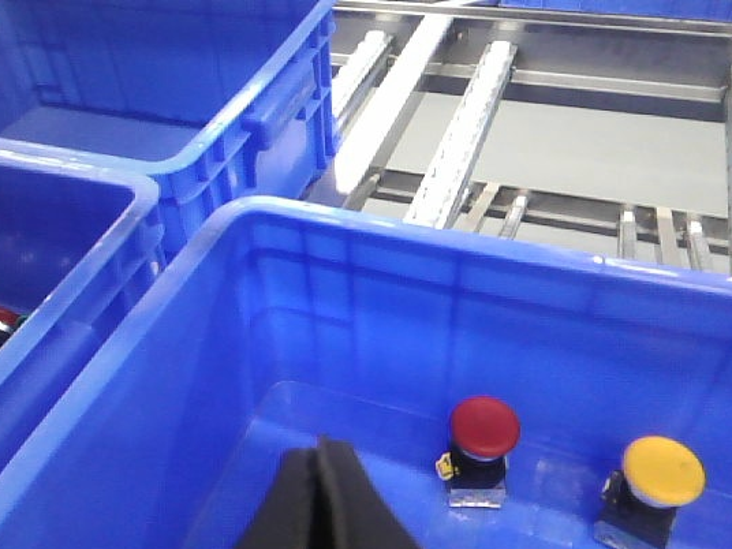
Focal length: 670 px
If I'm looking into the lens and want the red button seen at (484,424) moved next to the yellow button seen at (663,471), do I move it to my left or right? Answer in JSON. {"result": "left"}
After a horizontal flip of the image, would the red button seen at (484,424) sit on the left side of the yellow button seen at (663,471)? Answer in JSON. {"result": "no"}
